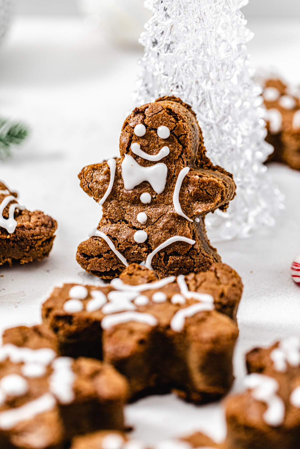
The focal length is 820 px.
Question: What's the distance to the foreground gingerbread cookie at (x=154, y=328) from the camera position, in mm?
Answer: Around 326mm.

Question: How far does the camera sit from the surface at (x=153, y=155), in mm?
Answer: It's about 382mm away.

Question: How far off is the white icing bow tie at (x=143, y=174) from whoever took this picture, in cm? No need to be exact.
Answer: Approximately 38cm.

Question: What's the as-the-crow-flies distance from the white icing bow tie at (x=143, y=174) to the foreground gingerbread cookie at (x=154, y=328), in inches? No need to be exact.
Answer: That's roughly 3in.

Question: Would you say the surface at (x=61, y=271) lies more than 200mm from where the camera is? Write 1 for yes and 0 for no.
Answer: 1

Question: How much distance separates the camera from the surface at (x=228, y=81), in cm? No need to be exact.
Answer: Its depth is about 42cm.

